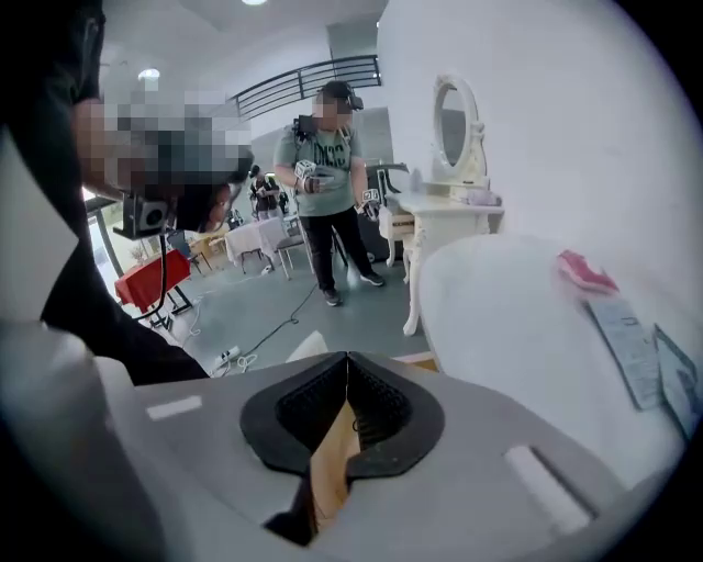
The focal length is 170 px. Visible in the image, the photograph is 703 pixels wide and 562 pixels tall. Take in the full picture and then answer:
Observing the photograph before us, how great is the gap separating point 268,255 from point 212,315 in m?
1.062

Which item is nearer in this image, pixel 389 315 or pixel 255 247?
pixel 389 315

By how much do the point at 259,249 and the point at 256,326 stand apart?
4.008 feet

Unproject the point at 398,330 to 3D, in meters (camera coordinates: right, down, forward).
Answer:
(0.321, 0.379, 1.091)

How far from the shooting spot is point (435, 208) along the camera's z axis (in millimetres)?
641

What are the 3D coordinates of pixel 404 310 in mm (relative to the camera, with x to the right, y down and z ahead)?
(414, 265, 1246)

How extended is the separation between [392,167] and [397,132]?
3.916 ft

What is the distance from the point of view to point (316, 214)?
1158mm

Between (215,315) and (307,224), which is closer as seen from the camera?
(307,224)

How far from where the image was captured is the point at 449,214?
0.633 meters

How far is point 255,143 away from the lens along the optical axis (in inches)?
108.32

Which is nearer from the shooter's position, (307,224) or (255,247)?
(307,224)

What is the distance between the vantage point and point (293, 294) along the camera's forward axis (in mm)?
1664

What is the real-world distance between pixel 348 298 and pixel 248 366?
3.225ft

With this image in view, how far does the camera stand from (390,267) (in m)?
1.817

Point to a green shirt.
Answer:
(324, 148)

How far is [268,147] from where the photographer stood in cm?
317.1

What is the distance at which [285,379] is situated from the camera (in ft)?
0.240
